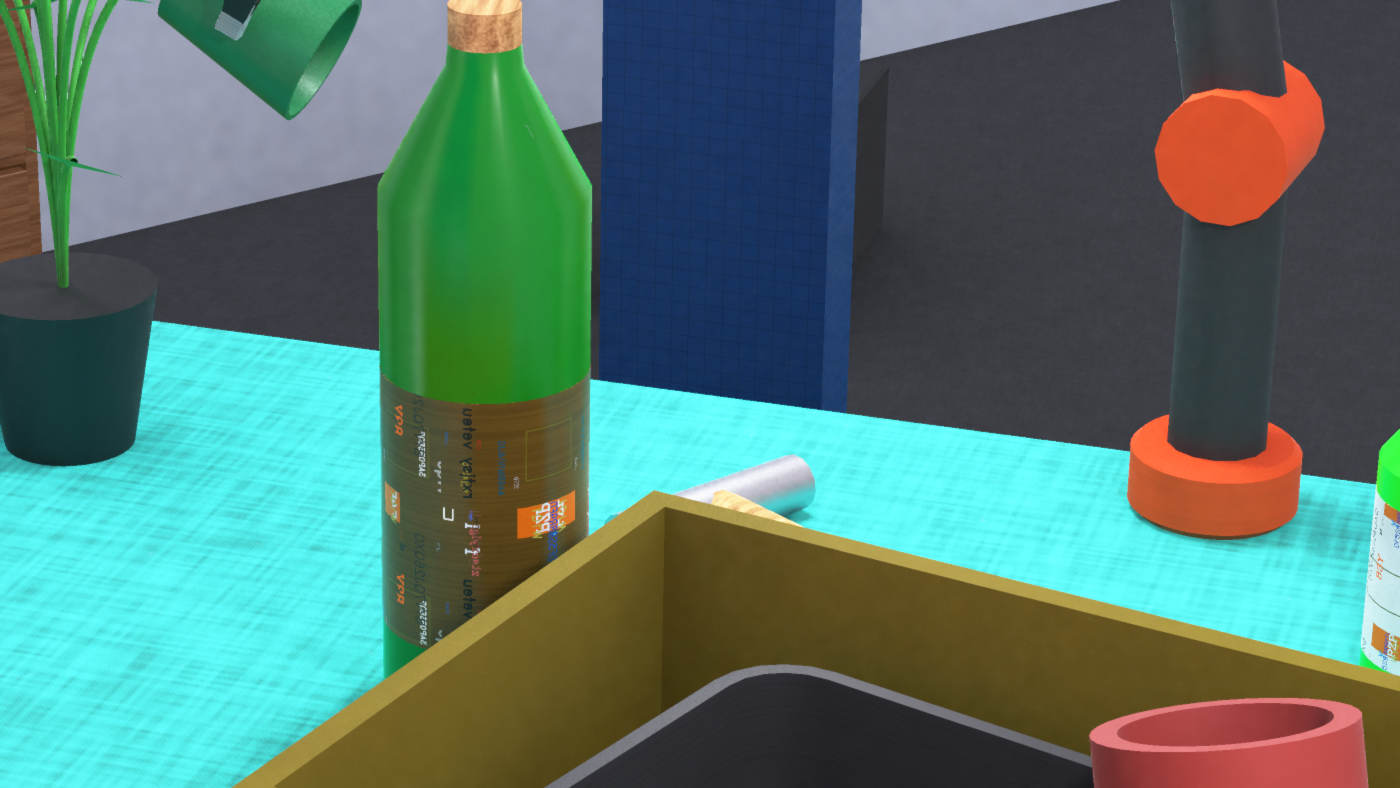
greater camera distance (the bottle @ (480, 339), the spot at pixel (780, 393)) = The spot at pixel (780, 393).
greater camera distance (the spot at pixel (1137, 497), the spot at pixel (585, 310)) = The spot at pixel (1137, 497).
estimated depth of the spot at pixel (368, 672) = 1.70 metres.
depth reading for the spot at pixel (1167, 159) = 1.79 metres.
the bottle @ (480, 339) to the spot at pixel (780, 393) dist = 1.94 metres.
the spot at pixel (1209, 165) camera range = 1.78 metres.
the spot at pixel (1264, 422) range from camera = 1.85 metres.
